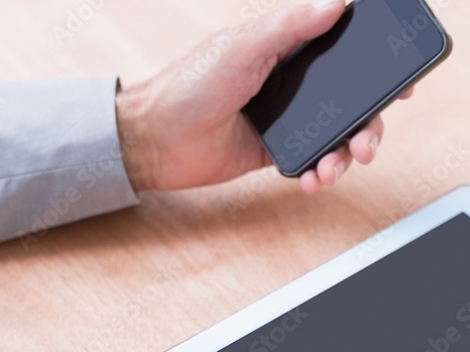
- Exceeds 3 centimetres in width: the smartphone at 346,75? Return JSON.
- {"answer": true}
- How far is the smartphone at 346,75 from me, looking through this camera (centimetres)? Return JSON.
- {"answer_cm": 78}
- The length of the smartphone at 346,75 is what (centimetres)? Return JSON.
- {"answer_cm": 12}
